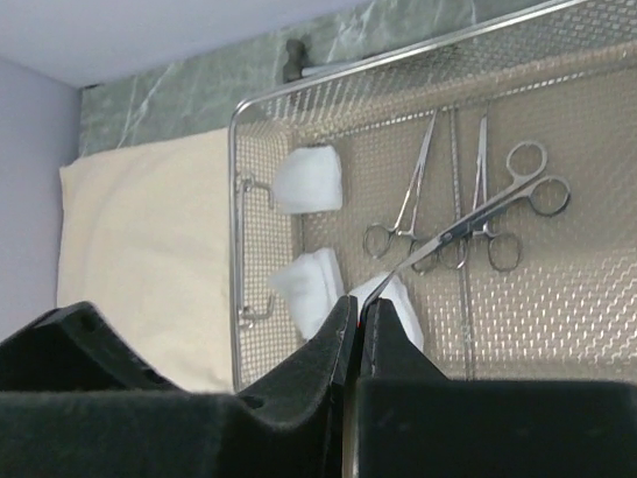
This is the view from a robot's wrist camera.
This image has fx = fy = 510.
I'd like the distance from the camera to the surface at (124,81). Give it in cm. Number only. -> 65.5
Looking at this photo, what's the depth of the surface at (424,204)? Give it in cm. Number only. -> 38.7
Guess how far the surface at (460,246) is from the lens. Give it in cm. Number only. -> 36.4
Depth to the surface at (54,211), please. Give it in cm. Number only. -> 71.6
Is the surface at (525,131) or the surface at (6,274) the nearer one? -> surface at (525,131)
